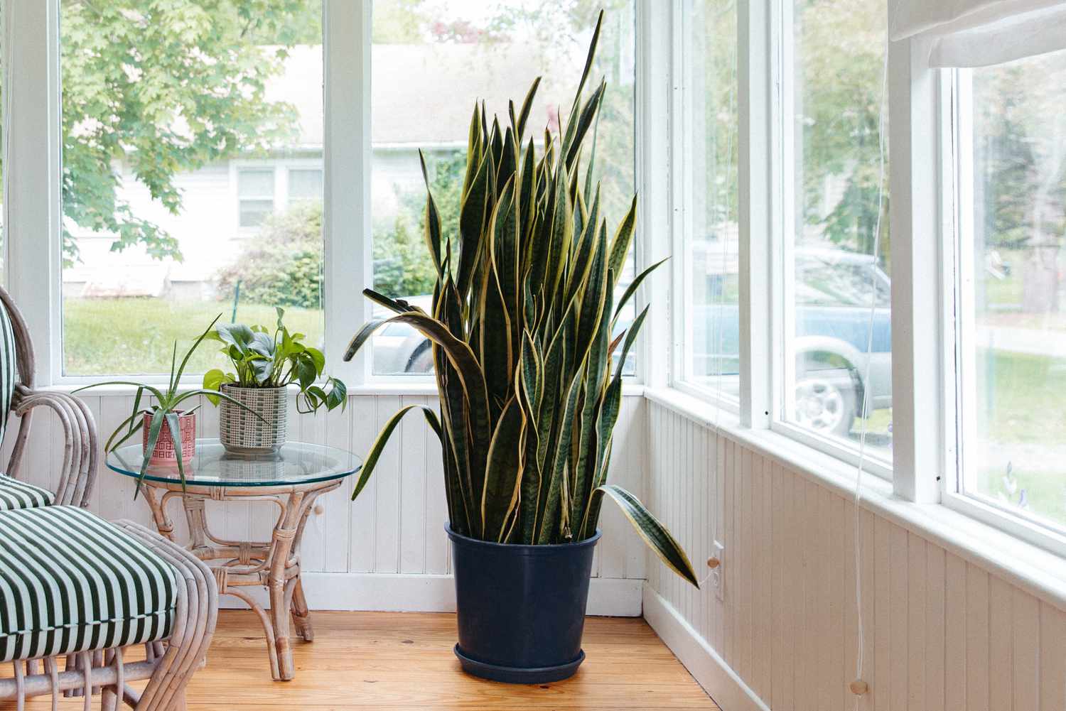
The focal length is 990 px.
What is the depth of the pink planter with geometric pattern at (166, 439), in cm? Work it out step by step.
Edges: (142, 439), (196, 439)
Physical size ≈ 14.6 cm
Size in pixels = 196 - 142 = 54 px
Distance = focal length × physical size / size in pixels = 990 × 14.6 / 54 = 267.7 cm
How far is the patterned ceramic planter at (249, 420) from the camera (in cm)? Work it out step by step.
Edges: (253, 387), (253, 456)
Physical size ≈ 19.7 cm
Size in pixels = 456 - 387 = 69 px
Distance = focal length × physical size / size in pixels = 990 × 19.7 / 69 = 282.7 cm
